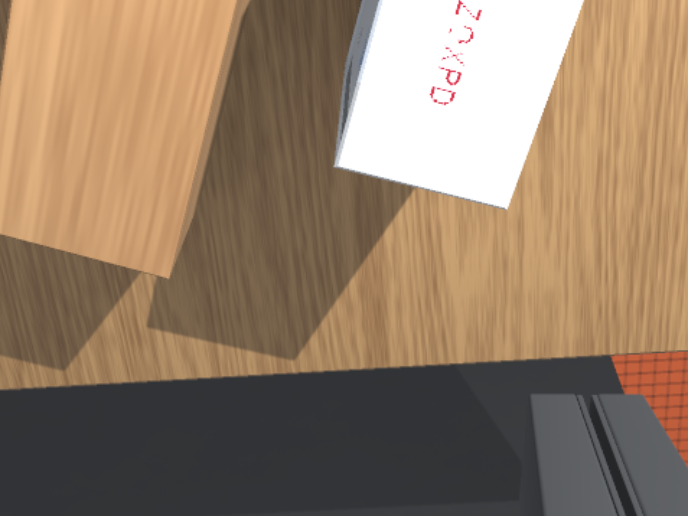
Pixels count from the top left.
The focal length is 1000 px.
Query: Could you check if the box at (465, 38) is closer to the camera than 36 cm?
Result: Yes.
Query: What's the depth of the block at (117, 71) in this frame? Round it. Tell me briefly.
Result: I'd say 24 cm.
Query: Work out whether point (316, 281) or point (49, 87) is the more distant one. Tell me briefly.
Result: Point (316, 281) is further.
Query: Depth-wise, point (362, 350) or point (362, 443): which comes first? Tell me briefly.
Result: Looks like point (362, 350).
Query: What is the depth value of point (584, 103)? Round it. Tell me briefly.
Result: Estimated at 30 cm.
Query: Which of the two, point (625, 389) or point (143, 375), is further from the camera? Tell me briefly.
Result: Probably point (625, 389).
